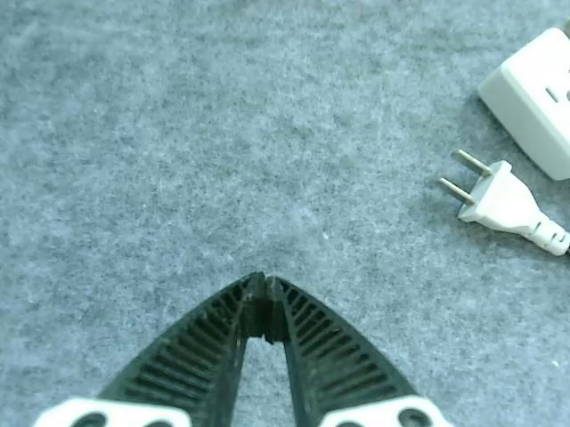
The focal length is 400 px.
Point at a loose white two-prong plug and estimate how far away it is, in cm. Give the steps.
Position in the image: (499, 203)
Edges: (497, 231), (517, 177)
Span in the image = √((517 − 497)² + (231 − 177)²) = 58 px
Actual span ≈ 2.0 cm
Distance from the camera = focal length × actual span ÷ span in the image = 400 × 2.0 ÷ 58 = 13.8 cm
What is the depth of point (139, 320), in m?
0.141
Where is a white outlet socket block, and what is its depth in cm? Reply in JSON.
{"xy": [534, 99], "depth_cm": 13.8}
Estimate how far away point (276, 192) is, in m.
0.150
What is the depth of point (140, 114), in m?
0.154
